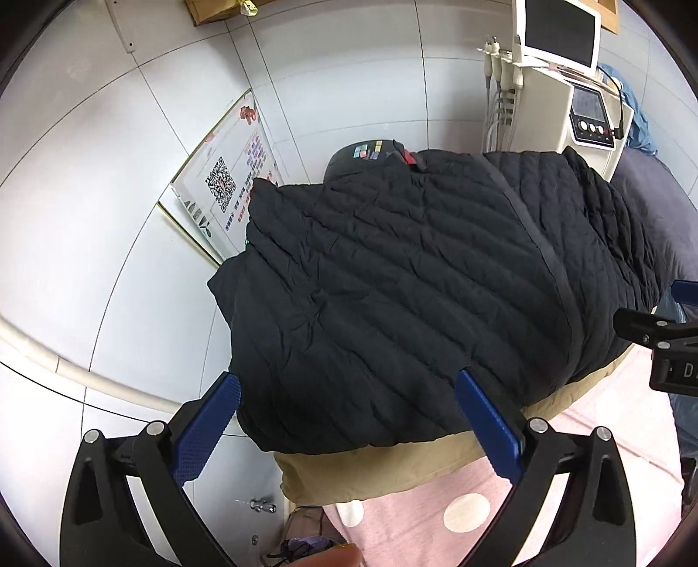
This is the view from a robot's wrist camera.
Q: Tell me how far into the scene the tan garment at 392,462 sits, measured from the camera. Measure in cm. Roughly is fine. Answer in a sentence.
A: Seen from the camera, the tan garment at 392,462 lies at a depth of 18cm.
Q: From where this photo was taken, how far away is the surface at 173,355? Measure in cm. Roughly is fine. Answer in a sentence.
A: The surface at 173,355 has a depth from the camera of 45cm.
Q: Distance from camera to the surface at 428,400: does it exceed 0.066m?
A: yep
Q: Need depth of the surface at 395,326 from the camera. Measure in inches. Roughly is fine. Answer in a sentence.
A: The distance from the camera to the surface at 395,326 is 7in.
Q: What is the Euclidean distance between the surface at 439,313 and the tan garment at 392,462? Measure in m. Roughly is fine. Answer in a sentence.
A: In the real scene, the surface at 439,313 and the tan garment at 392,462 are separated by 0.12m, point to point.
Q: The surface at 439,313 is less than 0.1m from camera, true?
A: nope
